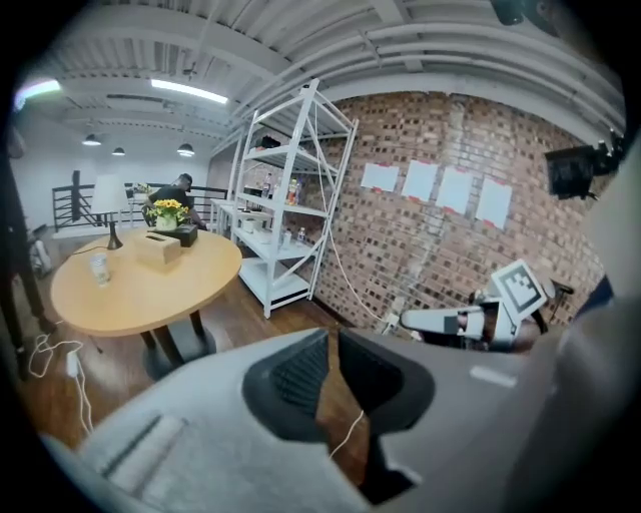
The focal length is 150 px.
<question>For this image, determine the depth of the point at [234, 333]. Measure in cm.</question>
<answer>Maybe 97.1 centimetres.</answer>
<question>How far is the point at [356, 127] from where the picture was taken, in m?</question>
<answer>1.074 metres or so.</answer>
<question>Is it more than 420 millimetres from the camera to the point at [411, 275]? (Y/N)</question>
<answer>Y.</answer>
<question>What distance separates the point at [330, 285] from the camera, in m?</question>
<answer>It's roughly 1.476 metres from the lens.</answer>
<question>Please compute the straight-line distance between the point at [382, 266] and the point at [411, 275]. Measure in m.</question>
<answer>Close to 0.228 metres.</answer>
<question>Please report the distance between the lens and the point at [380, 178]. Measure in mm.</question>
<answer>Estimated at 1058 millimetres.</answer>
